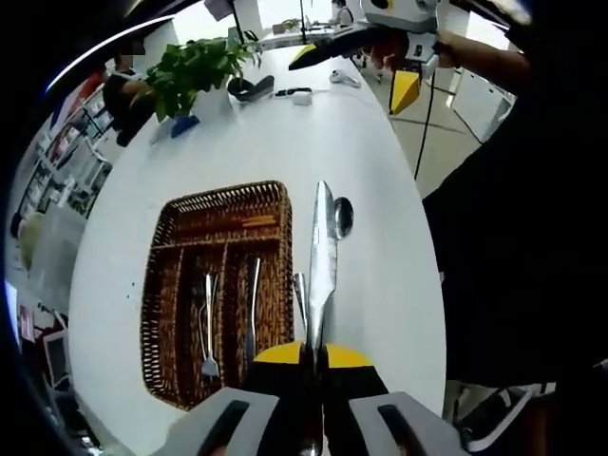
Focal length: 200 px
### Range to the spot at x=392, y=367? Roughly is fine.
0.23 m.

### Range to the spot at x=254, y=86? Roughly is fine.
0.45 m.

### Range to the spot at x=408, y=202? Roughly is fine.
0.33 m.

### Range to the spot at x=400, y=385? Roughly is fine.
0.22 m.

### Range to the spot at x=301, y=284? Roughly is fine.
0.28 m.

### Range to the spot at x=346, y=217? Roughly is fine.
0.30 m.

